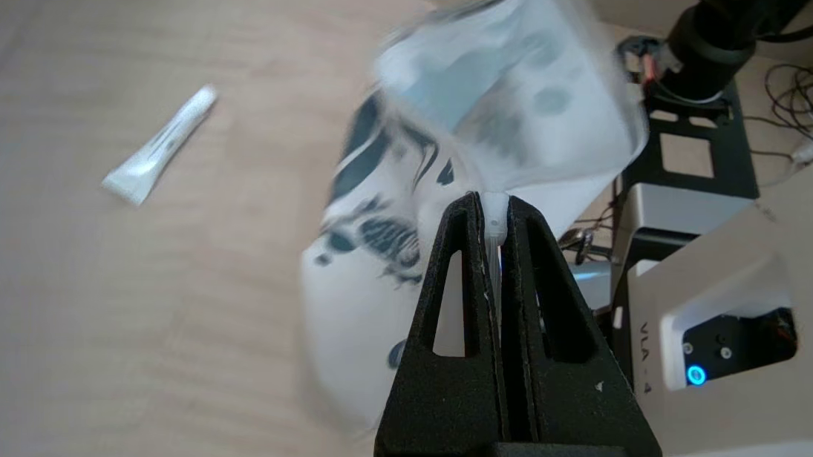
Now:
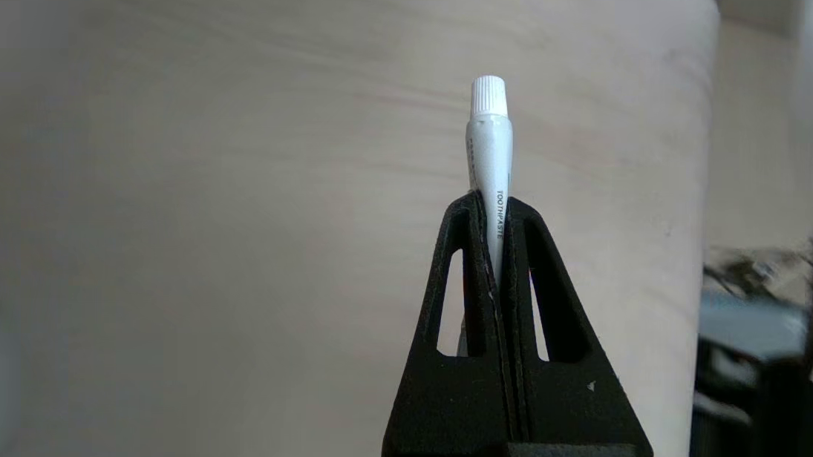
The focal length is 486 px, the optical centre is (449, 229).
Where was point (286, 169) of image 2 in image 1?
[23, 221]
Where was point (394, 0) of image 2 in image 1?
[133, 50]
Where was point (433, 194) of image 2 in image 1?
[174, 221]
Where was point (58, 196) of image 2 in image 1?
out of view
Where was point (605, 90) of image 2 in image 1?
[337, 106]
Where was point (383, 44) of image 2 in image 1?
[122, 92]
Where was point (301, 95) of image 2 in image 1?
[38, 149]
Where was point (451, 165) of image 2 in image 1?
[190, 193]
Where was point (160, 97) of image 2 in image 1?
out of view
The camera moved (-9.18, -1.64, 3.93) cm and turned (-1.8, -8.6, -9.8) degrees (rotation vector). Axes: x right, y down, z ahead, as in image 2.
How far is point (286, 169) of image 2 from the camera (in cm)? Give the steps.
Match in image 1: (23, 221)
Lens distortion: small
Without the rotation = (23, 221) rotated by (1.8, 8.6, 9.8) degrees = (144, 148)
Parallax in x = 144 − 286 = -142 px
Pixels from centre = 144 − 449 = -305 px
Depth = (focal length × move right − pixels from centre × move ahead) / parallax = (486 × (-9.18) − (-305) × 3.93) / (-142) = (-4461.48 − (-1198.65)) / (-142) = -3262.83 / (-142) = 23.0 cm
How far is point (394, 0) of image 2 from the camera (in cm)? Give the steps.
Match in image 1: (133, 50)
Lens distortion: small
Without the rotation = (133, 50) rotated by (1.8, 8.6, 9.8) degrees = (258, 5)
Parallax in x = 258 − 394 = -136 px
Pixels from centre = 258 − 449 = -191 px
Depth = (focal length × move right − pixels from centre × move ahead) / parallax = (486 × (-9.18) − (-191) × 3.93) / (-136) = (-4461.48 − (-750.63)) / (-136) = -3710.85 / (-136) = 27.3 cm
